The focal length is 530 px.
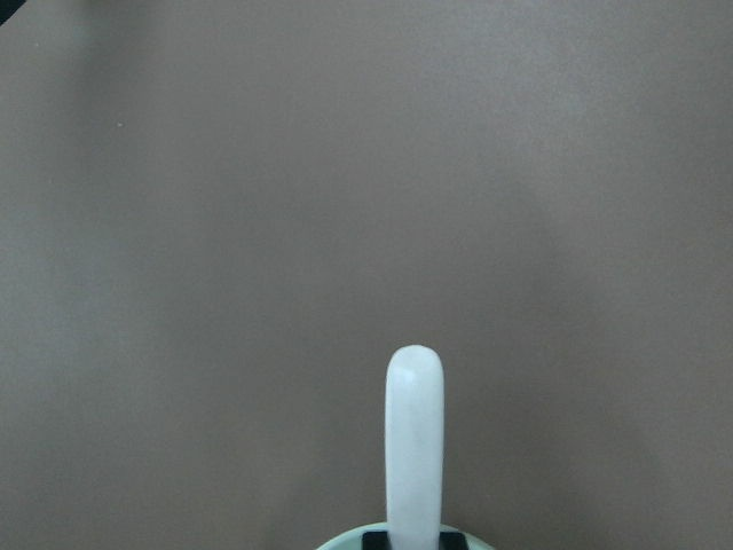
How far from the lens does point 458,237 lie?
295 mm

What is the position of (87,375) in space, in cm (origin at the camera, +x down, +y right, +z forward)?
(6.9, -19.0, 35.9)

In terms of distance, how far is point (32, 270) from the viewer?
394 mm

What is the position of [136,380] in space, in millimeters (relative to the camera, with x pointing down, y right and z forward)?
(71, -150, 345)

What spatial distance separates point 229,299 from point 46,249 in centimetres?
16.6

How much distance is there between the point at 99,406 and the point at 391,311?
0.686 feet

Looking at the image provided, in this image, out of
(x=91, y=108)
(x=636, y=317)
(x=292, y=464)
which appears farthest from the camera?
(x=91, y=108)

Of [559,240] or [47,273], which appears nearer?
[559,240]

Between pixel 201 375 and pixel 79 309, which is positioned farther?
pixel 79 309

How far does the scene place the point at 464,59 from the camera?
1.015 feet

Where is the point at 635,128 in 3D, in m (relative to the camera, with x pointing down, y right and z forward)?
(-0.075, 0.139, 0.273)

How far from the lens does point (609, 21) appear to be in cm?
28.5

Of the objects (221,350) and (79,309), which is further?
(79,309)

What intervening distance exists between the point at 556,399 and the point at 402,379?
0.433 feet

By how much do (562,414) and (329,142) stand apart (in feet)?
0.675

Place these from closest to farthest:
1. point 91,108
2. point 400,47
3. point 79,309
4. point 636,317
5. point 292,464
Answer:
point 636,317
point 292,464
point 400,47
point 79,309
point 91,108

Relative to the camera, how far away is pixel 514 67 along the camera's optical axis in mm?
299

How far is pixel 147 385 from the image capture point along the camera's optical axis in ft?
1.123

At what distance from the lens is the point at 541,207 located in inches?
11.13

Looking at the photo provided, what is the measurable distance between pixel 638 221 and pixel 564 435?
0.373ft

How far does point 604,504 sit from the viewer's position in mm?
250

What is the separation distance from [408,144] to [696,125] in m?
0.149

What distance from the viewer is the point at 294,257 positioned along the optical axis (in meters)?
0.326
